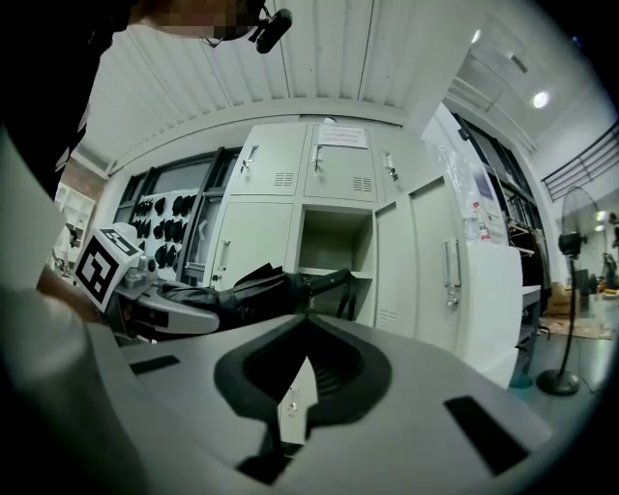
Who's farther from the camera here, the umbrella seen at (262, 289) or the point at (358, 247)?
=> the point at (358, 247)
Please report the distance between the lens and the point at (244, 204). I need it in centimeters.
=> approx. 50 centimeters
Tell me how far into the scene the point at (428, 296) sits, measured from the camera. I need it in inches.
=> approx. 10 inches
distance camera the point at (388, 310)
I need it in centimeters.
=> approx. 35 centimeters
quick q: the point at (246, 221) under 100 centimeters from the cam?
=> yes
